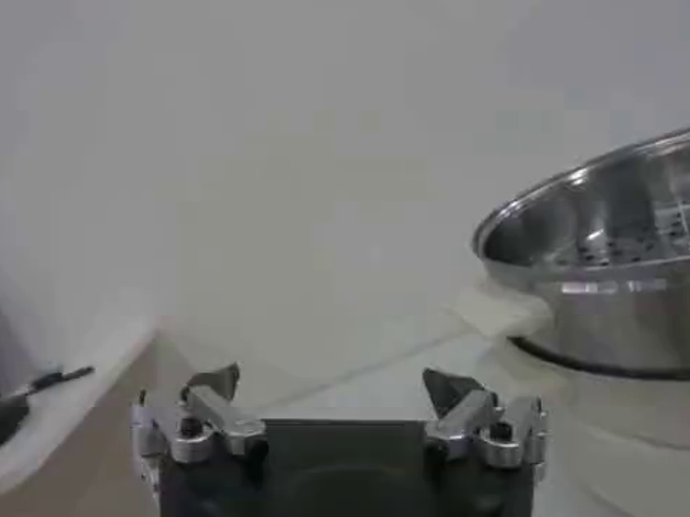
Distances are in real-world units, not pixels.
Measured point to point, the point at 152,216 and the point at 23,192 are 20.6 cm apart.
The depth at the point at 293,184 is 69.7 cm.
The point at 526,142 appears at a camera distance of 68.5 cm.
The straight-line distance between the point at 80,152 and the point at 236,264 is 28.9 cm.
